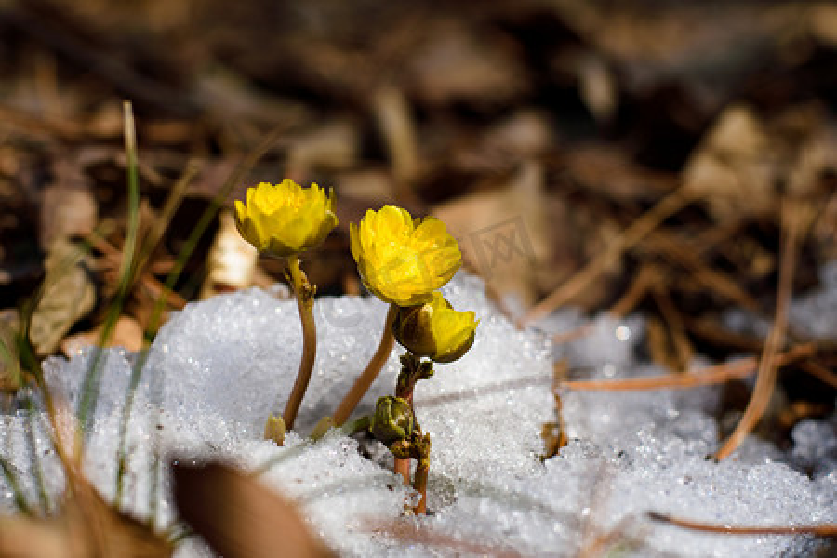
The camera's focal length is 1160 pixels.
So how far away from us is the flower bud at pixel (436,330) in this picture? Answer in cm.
26.5 cm.
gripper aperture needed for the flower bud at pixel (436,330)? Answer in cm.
1.8 cm wide.
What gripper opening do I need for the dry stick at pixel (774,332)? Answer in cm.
Approximately 0.4 cm.
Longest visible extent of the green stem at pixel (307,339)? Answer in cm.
Approximately 4.1 cm.
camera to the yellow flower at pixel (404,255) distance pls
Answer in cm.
26.9 cm, roughly.
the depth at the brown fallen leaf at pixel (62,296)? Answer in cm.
Maybe 33.9 cm.
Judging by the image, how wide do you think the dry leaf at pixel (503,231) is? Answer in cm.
roughly 3.4 cm
